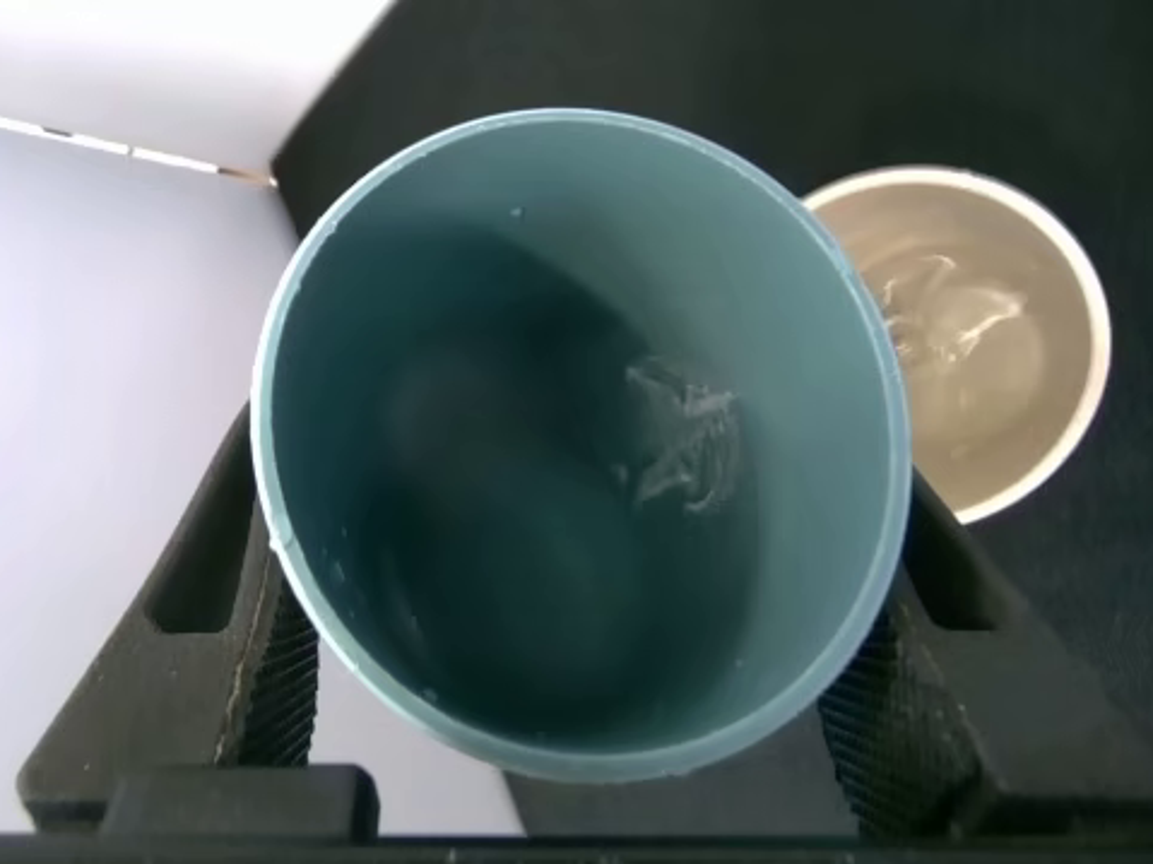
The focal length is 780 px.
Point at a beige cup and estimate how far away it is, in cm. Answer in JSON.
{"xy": [1026, 371], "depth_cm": 21.7}
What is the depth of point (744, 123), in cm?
29.1
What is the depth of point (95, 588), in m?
0.31
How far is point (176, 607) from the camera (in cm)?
8.4
